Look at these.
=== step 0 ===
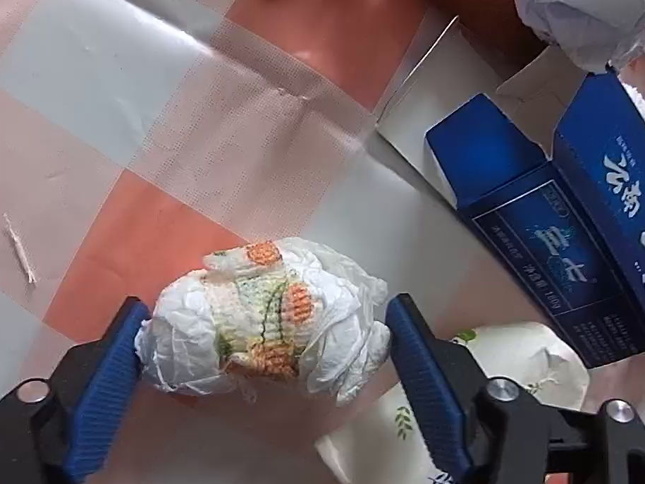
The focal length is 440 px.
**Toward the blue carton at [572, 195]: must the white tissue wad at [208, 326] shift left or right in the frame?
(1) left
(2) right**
2

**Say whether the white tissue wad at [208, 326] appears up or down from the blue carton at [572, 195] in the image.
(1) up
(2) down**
2

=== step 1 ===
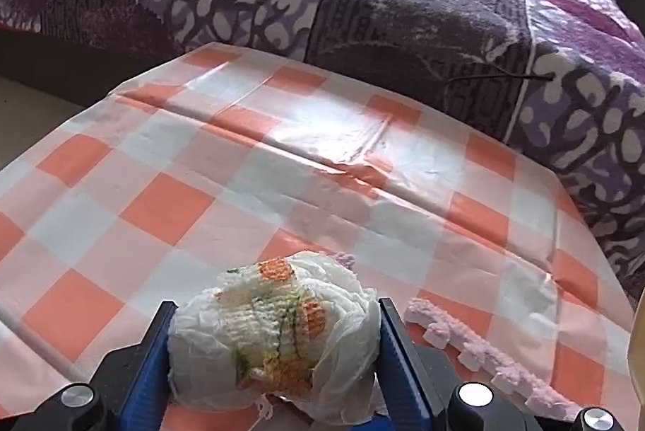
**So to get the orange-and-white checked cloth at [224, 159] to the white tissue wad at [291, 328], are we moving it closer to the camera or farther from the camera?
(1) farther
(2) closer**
2

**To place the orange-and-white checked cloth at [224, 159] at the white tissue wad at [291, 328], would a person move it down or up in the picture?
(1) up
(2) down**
2

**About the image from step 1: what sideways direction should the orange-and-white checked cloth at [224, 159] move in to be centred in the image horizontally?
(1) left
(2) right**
2

